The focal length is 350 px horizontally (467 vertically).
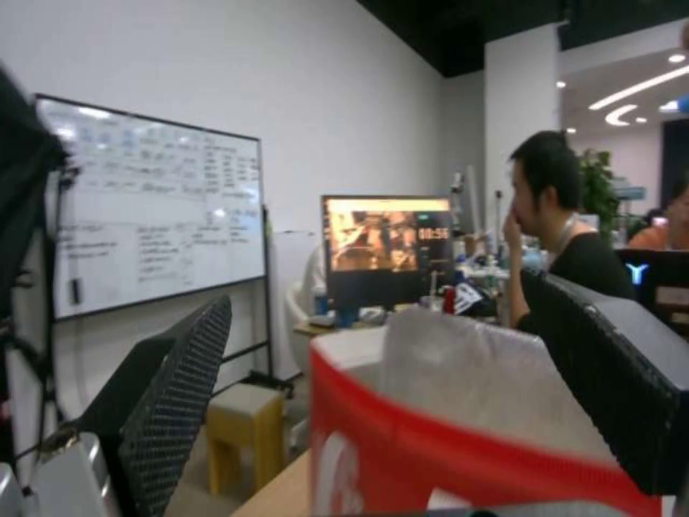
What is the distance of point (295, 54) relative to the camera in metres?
3.277

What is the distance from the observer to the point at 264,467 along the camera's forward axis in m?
1.807

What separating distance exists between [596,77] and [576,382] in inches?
255.36

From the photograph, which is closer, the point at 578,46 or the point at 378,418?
the point at 378,418

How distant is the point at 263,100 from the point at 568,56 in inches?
185.56

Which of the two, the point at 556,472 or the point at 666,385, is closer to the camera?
the point at 666,385

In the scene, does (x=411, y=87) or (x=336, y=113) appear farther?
(x=411, y=87)

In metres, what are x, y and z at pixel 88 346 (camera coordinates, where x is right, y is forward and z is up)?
(-1.539, 2.060, -0.375)

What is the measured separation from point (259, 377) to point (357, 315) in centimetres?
183.3

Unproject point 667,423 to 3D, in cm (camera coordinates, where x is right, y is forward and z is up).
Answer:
(6.2, 6.7, -2.3)

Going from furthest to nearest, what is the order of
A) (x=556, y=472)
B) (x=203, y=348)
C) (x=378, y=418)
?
(x=378, y=418) → (x=556, y=472) → (x=203, y=348)

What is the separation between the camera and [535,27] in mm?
4964

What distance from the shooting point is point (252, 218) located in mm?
2838

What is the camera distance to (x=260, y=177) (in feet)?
9.491

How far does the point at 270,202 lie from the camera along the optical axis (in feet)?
10.078

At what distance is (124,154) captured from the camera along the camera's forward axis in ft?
6.628

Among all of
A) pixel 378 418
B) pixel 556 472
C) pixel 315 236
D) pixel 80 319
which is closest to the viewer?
pixel 556 472

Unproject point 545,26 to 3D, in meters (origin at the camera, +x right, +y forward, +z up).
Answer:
(2.835, 4.903, 2.516)

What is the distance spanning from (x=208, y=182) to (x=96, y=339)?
3.372ft

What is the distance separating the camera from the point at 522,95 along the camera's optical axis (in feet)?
16.614

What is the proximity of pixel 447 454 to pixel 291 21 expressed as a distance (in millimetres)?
3529

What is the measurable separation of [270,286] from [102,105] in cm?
152.7

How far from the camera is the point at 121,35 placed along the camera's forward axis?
2.089 metres
